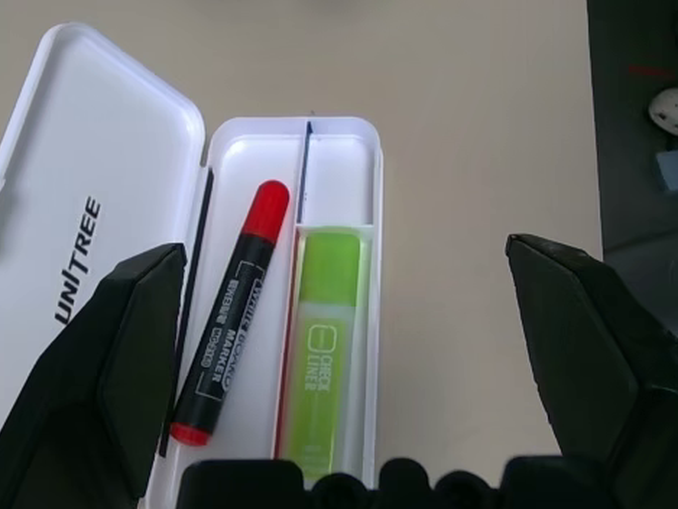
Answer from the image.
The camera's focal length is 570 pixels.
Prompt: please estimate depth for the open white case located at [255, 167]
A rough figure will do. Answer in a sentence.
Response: In camera coordinates, the open white case located at [255, 167] has a depth of 29 cm.

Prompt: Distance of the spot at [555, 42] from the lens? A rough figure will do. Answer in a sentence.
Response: By my estimate, the spot at [555, 42] is 32 cm from the camera.

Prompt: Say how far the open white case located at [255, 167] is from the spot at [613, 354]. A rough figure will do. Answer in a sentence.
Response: The spot at [613, 354] lies at a distance from the open white case located at [255, 167] of about 23 cm.

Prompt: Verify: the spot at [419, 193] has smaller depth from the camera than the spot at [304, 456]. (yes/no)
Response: No

